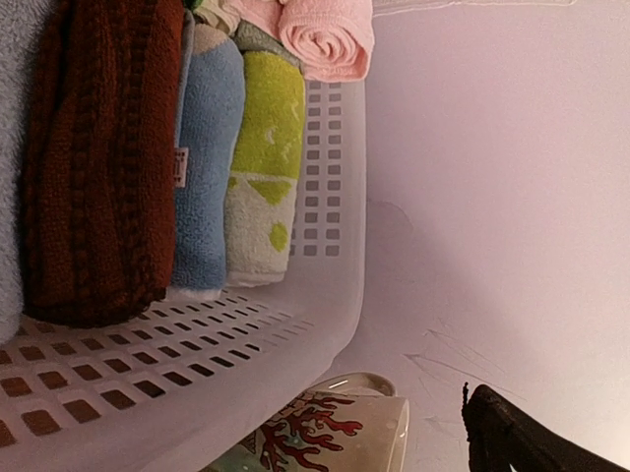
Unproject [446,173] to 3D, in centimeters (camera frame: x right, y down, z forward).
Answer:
(12.2, -5.8, 30.2)

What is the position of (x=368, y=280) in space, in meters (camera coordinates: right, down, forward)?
(0.048, 0.046, 0.325)

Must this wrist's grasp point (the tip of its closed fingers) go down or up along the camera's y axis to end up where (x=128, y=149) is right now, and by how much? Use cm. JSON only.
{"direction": "up", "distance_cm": 8.0}

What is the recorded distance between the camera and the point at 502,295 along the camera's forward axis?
27.8 cm

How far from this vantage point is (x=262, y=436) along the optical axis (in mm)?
175

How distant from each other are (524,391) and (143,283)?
338 millimetres

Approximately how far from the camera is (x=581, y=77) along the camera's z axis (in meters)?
0.25

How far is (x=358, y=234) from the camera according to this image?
0.714 ft

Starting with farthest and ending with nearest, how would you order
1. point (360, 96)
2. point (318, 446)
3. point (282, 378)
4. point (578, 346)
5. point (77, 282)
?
point (578, 346), point (360, 96), point (318, 446), point (282, 378), point (77, 282)

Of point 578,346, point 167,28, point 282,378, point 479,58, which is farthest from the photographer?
point 479,58

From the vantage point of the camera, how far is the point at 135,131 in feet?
0.29

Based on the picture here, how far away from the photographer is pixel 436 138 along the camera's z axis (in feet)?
1.00

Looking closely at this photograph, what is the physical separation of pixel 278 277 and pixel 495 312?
0.706 ft

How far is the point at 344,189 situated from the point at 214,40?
123 millimetres

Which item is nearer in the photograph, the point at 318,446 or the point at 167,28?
the point at 167,28

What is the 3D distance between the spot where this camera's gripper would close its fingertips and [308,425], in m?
0.10

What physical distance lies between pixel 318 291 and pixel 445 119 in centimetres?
22.0

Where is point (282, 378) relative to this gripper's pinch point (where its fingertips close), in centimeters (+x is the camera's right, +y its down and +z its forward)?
(-1.6, 0.2, 3.0)

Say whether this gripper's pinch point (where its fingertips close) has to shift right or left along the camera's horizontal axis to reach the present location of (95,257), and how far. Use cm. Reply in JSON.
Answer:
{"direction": "left", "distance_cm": 6.3}

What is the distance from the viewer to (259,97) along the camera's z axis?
17.6 cm

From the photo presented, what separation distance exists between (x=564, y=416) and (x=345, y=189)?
0.32 m

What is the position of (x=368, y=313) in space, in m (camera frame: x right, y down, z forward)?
(0.048, 0.079, 0.323)

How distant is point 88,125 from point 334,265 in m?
0.16

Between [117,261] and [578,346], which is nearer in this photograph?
[117,261]

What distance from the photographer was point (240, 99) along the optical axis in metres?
0.16

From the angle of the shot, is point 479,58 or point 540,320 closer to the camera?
point 540,320

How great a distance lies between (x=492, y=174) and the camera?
11.24 inches
